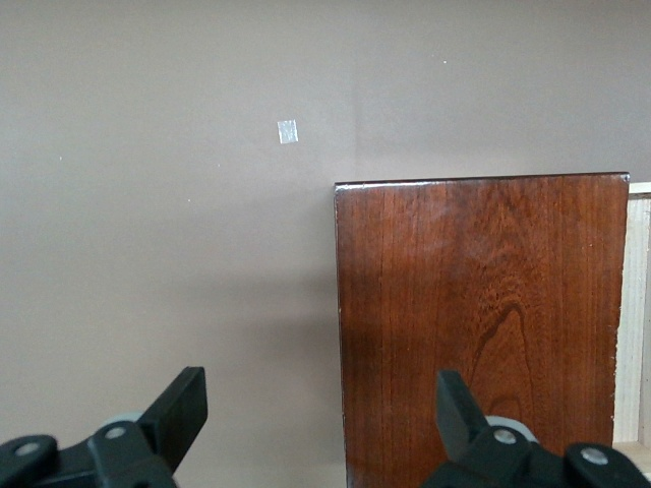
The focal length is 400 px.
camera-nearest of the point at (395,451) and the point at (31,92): point at (395,451)
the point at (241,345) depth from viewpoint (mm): 581
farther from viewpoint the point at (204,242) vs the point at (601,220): point at (204,242)
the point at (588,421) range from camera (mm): 371
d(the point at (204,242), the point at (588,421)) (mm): 494
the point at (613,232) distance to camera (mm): 345
